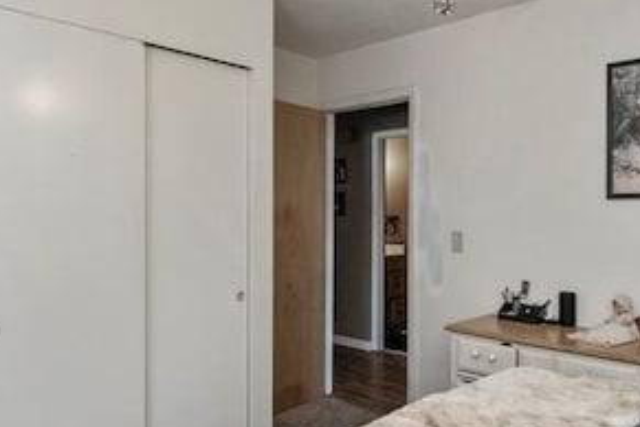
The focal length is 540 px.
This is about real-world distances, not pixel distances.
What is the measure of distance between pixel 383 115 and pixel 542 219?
2.56 meters

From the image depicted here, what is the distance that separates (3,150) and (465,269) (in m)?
2.45

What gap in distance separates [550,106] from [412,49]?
1018mm

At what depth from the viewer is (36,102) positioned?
6.83 ft

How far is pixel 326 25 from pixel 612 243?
2057 millimetres

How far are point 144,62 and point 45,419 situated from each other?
4.91 ft

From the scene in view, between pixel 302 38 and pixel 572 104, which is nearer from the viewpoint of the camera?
pixel 572 104

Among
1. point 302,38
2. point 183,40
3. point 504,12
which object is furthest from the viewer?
point 302,38

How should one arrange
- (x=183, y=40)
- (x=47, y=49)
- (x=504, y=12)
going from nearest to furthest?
(x=47, y=49), (x=183, y=40), (x=504, y=12)

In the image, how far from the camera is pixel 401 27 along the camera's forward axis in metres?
3.40

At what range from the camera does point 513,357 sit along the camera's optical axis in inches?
100

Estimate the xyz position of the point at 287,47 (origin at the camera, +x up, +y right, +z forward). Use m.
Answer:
(1.16, -0.22, 3.82)

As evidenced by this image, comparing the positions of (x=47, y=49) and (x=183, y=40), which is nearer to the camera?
(x=47, y=49)

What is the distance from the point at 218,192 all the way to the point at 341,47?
5.50 ft

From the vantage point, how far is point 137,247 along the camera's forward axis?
235 centimetres

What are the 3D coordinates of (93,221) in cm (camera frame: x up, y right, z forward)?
(-3, -91, 222)

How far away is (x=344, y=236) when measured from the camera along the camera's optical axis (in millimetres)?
5449

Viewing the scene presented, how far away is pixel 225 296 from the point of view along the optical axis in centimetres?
271

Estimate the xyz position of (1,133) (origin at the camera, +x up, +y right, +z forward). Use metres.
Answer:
(0.29, -1.15, 2.00)

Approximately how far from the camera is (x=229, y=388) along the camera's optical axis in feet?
8.92

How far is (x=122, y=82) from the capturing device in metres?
2.31

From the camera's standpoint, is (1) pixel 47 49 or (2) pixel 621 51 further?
(2) pixel 621 51

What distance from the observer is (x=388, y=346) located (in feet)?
17.3
